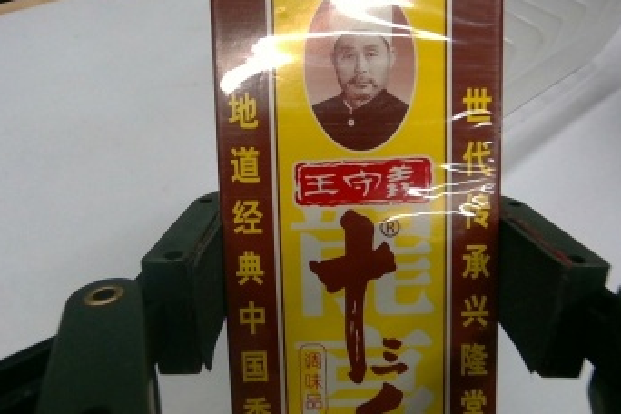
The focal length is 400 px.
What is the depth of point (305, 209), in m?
0.074
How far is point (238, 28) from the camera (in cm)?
7.1
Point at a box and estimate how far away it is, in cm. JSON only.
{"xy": [356, 197], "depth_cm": 7.4}
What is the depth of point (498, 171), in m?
0.073
